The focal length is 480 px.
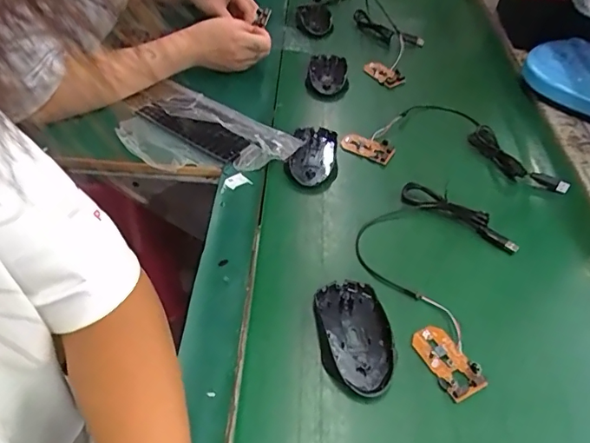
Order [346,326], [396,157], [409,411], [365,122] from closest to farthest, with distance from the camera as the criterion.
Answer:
[409,411] < [346,326] < [396,157] < [365,122]

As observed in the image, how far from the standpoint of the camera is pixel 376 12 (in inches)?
34.00

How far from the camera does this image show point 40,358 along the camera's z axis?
14.07 inches

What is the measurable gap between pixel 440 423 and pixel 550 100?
0.549m

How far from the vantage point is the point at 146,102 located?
683mm

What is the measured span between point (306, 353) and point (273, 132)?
0.985ft

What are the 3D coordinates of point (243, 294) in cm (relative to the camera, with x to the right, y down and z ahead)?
(-5.0, 7.0, 47.0)

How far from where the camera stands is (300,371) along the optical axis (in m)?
0.421

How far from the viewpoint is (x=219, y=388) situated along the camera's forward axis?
1.330 ft

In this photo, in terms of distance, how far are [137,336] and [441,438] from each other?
0.257 metres

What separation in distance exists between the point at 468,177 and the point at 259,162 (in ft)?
0.937

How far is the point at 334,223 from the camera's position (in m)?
0.545

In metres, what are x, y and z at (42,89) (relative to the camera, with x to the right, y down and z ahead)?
(-0.326, -0.170, 0.626)

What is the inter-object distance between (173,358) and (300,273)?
0.558ft

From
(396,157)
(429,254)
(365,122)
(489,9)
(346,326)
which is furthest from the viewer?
(489,9)

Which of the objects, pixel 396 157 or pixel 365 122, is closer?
pixel 396 157

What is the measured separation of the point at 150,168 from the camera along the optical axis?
23.29 inches

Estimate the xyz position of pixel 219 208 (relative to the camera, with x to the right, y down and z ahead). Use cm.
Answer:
(-8.5, -1.4, 54.9)

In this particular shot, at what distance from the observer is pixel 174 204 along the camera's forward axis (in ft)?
2.177

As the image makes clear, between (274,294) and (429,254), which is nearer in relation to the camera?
(274,294)

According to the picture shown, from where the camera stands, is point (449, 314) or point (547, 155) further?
point (547, 155)

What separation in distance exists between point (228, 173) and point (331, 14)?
0.492 m

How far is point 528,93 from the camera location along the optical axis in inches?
30.30
